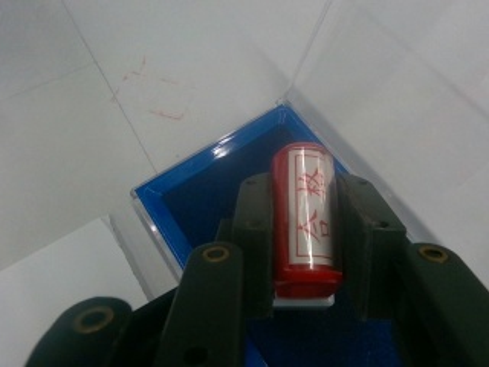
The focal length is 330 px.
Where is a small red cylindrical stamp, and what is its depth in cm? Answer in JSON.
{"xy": [307, 266], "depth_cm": 8.4}
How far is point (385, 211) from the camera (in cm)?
8.0
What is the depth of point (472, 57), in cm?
20.5
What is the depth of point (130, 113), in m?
0.182
